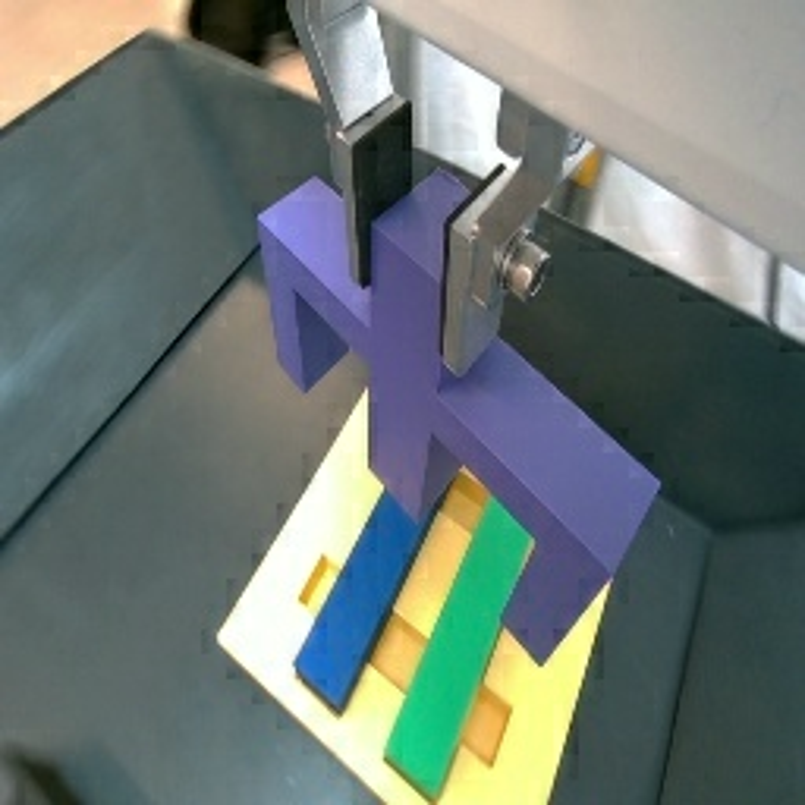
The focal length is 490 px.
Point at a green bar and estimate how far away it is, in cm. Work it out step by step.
Pixel: (429, 727)
Edge pixels: (433, 638), (489, 659)
Span in pixels = √((489 − 433)² + (659 − 638)²) = 60 px
Real span ≈ 3.7 cm
Depth = focal length × real span ÷ span in pixels = 490 × 3.7 ÷ 60 = 30.2 cm
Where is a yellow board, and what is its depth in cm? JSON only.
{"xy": [514, 743], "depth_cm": 31.6}
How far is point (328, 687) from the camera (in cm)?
30.6
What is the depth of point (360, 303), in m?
0.175
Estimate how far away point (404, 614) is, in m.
0.351
